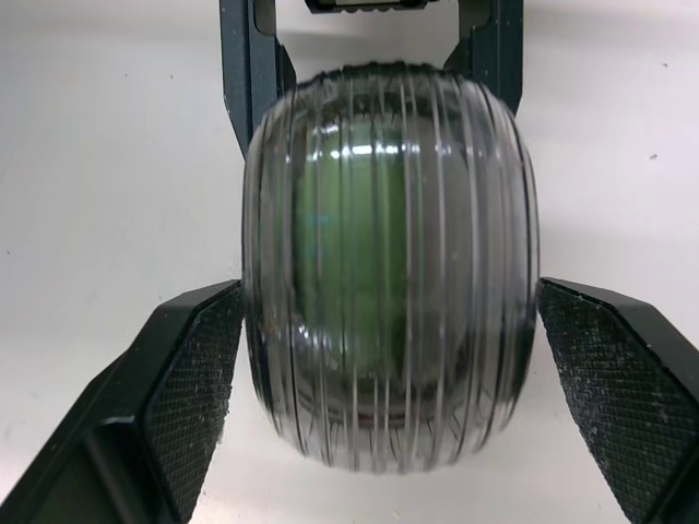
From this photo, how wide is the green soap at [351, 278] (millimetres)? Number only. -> 21
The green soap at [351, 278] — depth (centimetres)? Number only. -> 7.6
